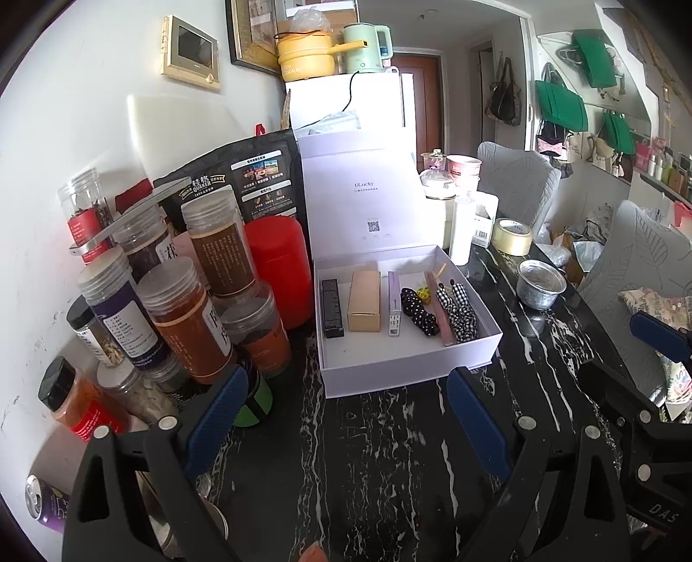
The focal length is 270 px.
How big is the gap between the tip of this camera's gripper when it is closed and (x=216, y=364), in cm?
15.9

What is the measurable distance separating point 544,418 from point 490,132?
3023mm

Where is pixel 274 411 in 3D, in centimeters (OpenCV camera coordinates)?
(-8.4, 14.4, 29.1)

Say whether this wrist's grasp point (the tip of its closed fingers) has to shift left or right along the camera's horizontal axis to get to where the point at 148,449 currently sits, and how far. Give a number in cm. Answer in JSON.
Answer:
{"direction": "left", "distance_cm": 5.7}

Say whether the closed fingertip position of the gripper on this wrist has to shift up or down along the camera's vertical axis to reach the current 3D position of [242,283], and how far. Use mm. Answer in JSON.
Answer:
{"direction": "up", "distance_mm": 45}

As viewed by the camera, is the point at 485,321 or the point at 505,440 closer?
the point at 505,440

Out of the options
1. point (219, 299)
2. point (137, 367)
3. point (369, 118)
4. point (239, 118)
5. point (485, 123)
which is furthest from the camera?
point (485, 123)

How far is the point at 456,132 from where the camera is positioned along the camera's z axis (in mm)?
2810

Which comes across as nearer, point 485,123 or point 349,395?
point 349,395

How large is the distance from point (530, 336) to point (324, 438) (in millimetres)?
328

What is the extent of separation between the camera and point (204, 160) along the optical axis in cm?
32.1

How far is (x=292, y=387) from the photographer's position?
318 mm

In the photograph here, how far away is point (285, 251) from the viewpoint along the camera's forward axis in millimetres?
324

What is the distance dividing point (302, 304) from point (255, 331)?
0.358 ft

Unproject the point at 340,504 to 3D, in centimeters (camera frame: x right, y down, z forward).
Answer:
(-0.4, 20.8, 20.0)

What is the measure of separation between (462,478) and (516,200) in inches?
30.44

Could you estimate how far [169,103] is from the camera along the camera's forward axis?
31.0 cm

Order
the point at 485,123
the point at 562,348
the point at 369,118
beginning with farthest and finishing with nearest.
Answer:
the point at 485,123
the point at 369,118
the point at 562,348

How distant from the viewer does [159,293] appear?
0.167m

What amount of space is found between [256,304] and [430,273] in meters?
0.269

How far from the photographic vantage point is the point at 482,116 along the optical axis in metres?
2.278

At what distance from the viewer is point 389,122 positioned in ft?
2.926

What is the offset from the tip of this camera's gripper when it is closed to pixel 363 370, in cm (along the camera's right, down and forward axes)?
(2.1, 4.9, 14.6)

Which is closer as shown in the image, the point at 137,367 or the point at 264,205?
the point at 137,367

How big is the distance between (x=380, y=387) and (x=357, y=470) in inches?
4.14

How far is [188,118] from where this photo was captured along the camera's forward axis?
370 millimetres

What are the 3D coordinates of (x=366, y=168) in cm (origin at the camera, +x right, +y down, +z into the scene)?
(4.3, -24.0, 47.2)
